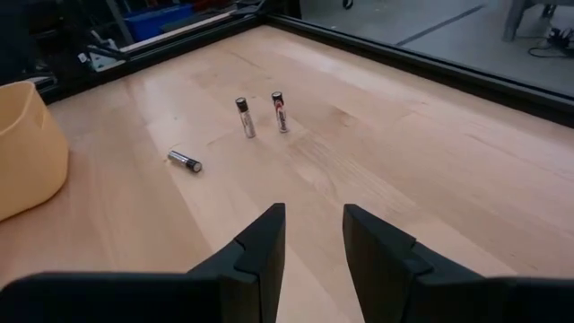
Is the battery at (x=176, y=157) less than 13 cm from the gripper's fingertips? (Y/N)
N.

